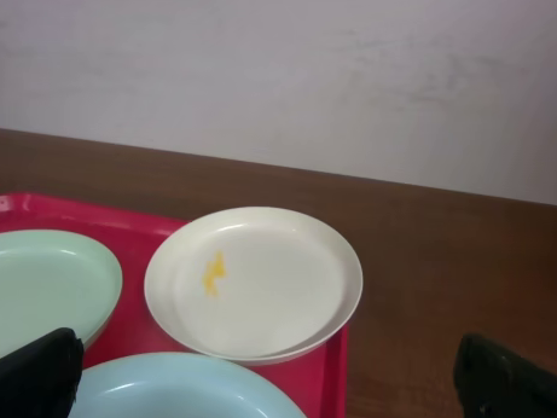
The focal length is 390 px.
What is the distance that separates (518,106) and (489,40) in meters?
0.104

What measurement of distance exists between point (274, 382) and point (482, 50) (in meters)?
0.498

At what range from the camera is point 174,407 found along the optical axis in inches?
9.84

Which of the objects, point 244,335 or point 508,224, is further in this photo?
point 508,224

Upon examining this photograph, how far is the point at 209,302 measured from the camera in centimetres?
33.2

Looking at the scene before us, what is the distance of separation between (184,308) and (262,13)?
1.363 feet

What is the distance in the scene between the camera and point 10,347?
10.97 inches

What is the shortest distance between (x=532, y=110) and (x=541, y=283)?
0.863 ft

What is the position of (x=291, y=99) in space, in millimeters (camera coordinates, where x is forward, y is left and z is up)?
(585, -19, 163)

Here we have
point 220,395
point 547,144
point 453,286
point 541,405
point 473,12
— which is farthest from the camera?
point 547,144

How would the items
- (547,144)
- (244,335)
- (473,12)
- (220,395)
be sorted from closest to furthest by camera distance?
(220,395), (244,335), (473,12), (547,144)

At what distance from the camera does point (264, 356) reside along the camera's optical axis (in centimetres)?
29.0

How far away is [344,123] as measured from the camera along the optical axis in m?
0.593

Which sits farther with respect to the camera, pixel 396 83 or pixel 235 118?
pixel 235 118

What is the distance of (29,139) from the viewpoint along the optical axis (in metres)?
0.634

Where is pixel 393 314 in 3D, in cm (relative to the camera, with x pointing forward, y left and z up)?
(35.8, -10.4, -9.6)

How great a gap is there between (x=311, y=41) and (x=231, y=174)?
220mm

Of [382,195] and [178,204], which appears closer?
[178,204]

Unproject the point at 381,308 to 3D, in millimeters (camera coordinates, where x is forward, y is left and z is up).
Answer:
(363, -94, -91)

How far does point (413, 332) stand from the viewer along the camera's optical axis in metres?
0.341

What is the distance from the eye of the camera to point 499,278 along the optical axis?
0.425 metres

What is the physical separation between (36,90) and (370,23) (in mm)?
535

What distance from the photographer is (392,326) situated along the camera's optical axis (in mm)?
344
